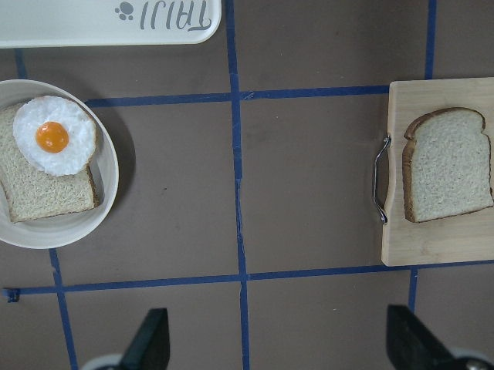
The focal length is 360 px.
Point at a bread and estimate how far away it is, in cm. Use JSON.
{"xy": [446, 152], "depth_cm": 43.6}
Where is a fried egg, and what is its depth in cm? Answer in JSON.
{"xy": [54, 130], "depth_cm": 39.9}
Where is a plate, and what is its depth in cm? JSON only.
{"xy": [60, 230], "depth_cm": 44.3}
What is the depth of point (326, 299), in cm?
49.7
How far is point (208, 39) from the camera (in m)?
0.413
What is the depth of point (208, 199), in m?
0.457
